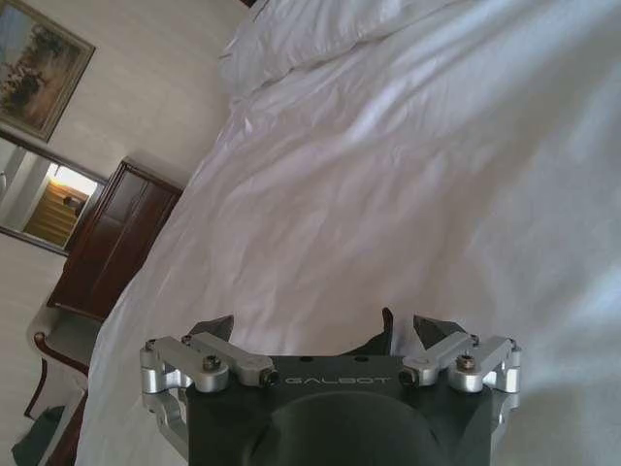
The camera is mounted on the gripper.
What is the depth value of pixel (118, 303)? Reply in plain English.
Depth: 141 cm.

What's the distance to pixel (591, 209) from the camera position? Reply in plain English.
19 cm.

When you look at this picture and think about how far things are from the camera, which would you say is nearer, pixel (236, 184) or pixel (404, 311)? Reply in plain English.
The closer one is pixel (404, 311).

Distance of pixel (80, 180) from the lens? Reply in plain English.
The camera is 291 cm from pixel (80, 180).

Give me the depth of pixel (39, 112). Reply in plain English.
273 cm from the camera.

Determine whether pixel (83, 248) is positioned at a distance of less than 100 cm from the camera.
nope

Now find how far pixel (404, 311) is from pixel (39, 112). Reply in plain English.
Estimated: 331 cm.

